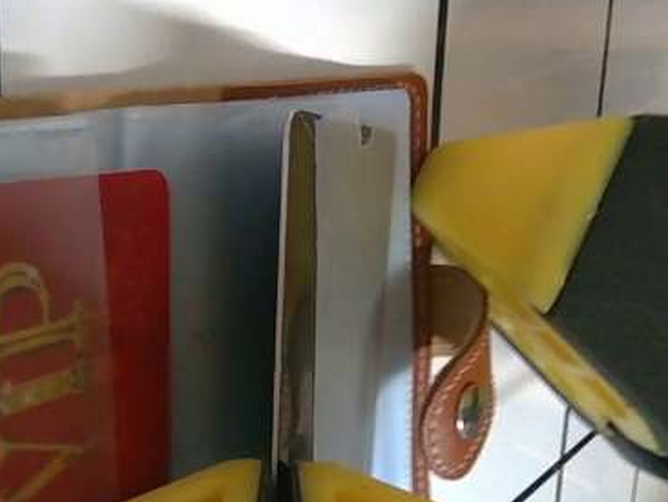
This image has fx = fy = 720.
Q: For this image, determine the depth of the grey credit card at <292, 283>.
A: ~10.0 cm
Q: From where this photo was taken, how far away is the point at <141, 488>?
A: ~9.6 cm
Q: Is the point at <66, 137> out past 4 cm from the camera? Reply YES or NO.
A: YES
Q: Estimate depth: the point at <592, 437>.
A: ~28.2 cm
